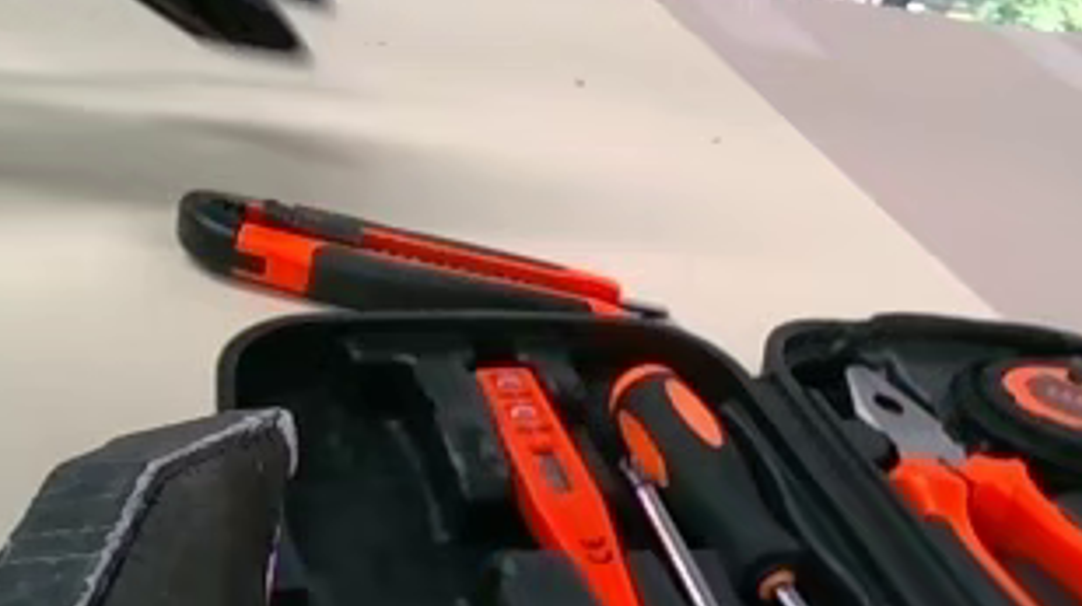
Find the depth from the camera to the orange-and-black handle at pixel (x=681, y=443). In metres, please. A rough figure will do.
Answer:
Roughly 0.34m from the viewpoint.
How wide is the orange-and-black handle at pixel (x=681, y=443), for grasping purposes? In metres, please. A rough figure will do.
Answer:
Probably around 0.02m.
